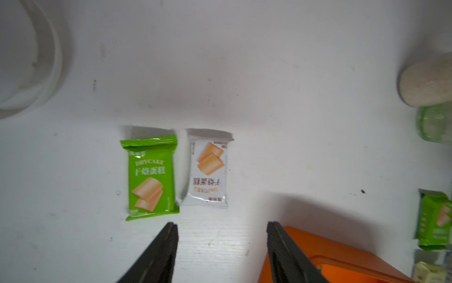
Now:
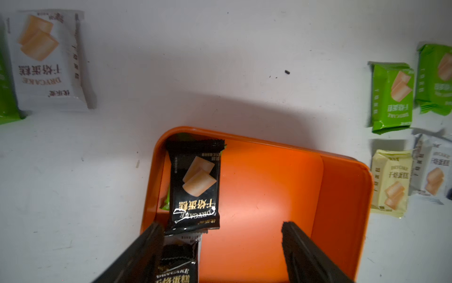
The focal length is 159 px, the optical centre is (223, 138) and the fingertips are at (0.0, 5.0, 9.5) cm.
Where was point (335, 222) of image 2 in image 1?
out of view
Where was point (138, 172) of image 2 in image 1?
[246, 259]
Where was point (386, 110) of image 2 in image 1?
[431, 232]
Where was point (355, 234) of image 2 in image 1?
out of view
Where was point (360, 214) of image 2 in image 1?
out of view
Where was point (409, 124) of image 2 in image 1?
[447, 245]
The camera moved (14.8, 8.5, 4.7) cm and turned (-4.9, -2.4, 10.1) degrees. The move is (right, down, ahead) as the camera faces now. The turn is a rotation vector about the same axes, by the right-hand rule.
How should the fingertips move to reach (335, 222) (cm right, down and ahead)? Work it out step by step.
Same point in image 1: out of view, so can't triangulate
Estimated depth ≈ 16.5 cm
Right of the camera ≈ 11.6 cm
Down from the camera ≈ 8.1 cm
From the fingertips = (right, down, depth) - fingertips = (11.6, 8.1, 16.5) - (0.0, 5.0, 9.5) = (11.6, 3.1, 7.0) cm
Between the fingers? no
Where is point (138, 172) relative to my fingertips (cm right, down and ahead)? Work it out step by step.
Same point in image 1: (246, 259)
Lens distortion: small
With the camera's turn undone = (246, 259) rotated by (4.9, 2.4, -10.1) degrees = (270, 234)
Parallax in x = 270 - 138 = 132 px
Pixels from centre = 270 - 223 = 47 px
Depth = (focal length × move right - pixels from centre × move ahead) / parallax = (159 × 14.8 - 47 × 4.7) / 132 = (2353.2 - 220.9) / 132 = 2132.3 / 132 = 16.2 cm
Right of the camera ≈ -8.8 cm
Down from the camera ≈ 3.2 cm
From the fingertips = (right, down, depth) - fingertips = (-8.8, 3.2, 16.2) - (0.0, 5.0, 9.5) = (-8.8, -1.8, 6.7) cm
Between the fingers? no
